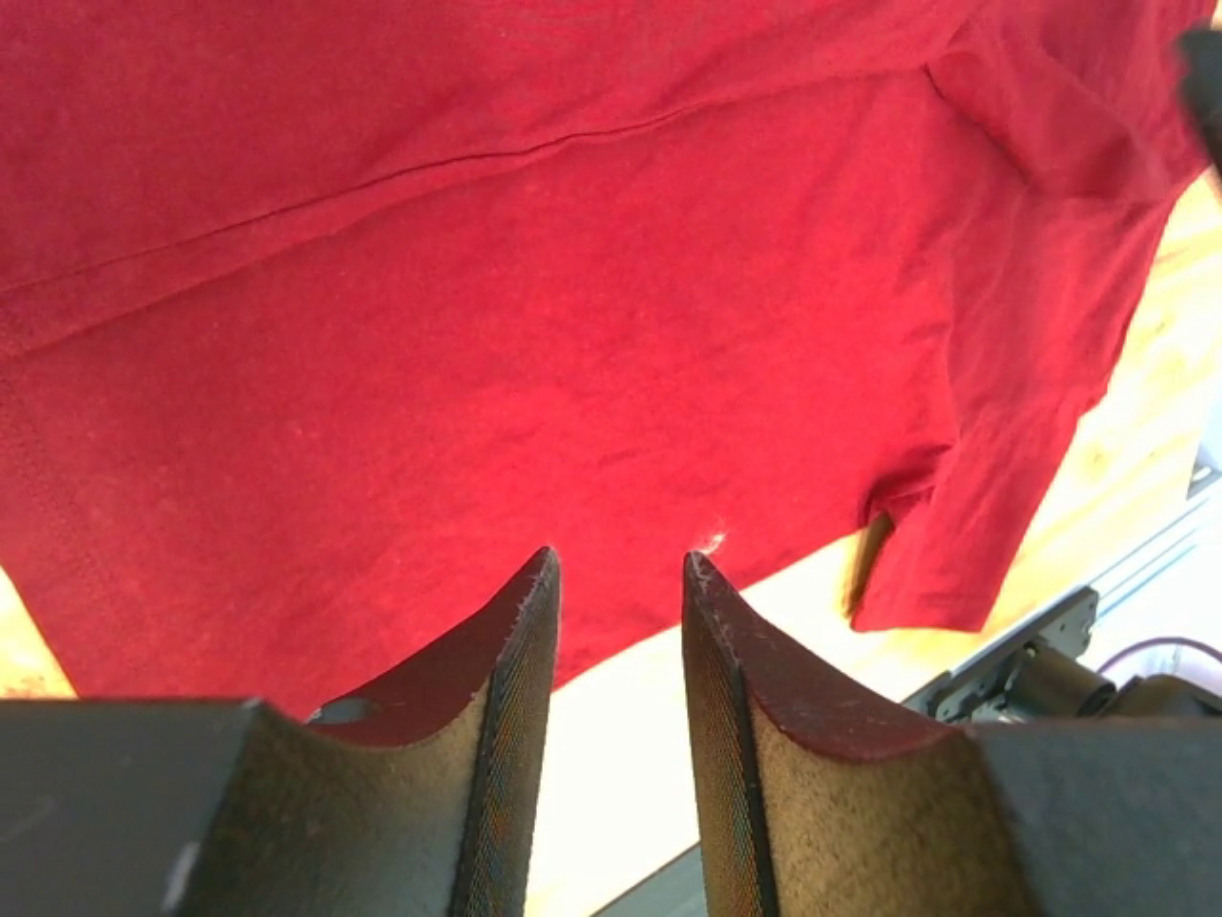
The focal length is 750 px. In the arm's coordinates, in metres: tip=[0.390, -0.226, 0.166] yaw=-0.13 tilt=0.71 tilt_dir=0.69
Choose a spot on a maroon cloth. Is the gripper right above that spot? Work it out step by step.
Maroon cloth: at (392, 297)
Going straight down, the gripper lands at: (411, 391)
Offset right in the picture ≈ -0.004 m
Offset up in the picture ≈ 0.035 m
Picture right, in the arm's axes = (cos(yaw), sin(yaw)) = (cos(-0.13), sin(-0.13)) = (0.992, -0.130)
Picture up, in the arm's axes = (-sin(yaw), cos(yaw)) = (0.130, 0.992)
Move = offset right × picture right + offset up × picture up = -0.004 × (0.992, -0.130) + 0.035 × (0.130, 0.992) = (0.001, 0.035) m
New position = tip + move = (0.390, -0.226) + (0.001, 0.035) = (0.391, -0.191) m
Length of the move = √(0.001² + 0.035²) = 0.035 m
Lined up (within 0.02 m)? 0.035 ≥ 0.02, so no
